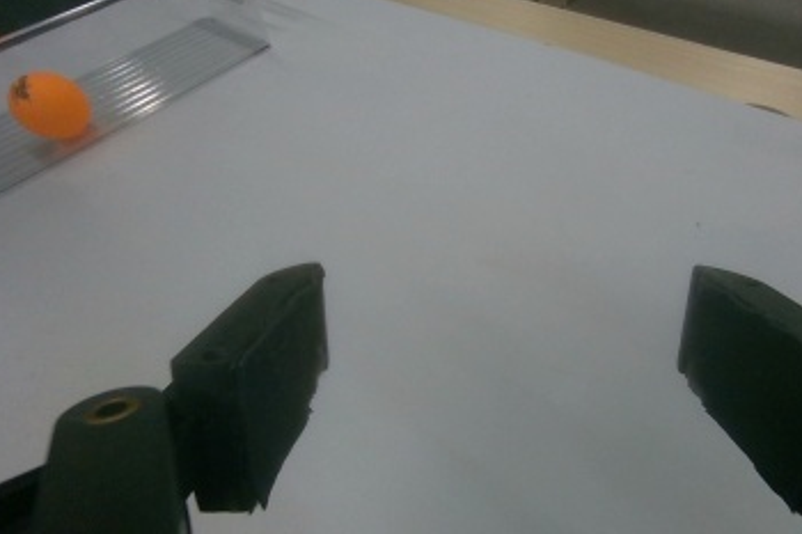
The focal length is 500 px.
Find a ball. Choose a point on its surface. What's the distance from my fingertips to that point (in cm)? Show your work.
Where the fingertips would meet: at (496, 297), depth: about 11.2 cm
Ball: at (46, 104), depth: about 29.8 cm
Forward = object depth - fingertip depth = 29.8 - 11.2 = 18.6 cm
Right of the fingertips: about -25.7 cm
Down from the fingertips: about -10.3 cm
Straight-line distance = sqrt(forward^2 + right^2 + down^2) = sqrt(18.6^2 + (-25.7)^2 + (-10.3)^2) = 33.4 cm
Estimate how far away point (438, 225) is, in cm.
25.9
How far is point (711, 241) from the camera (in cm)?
24.1
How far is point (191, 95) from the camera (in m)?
0.355
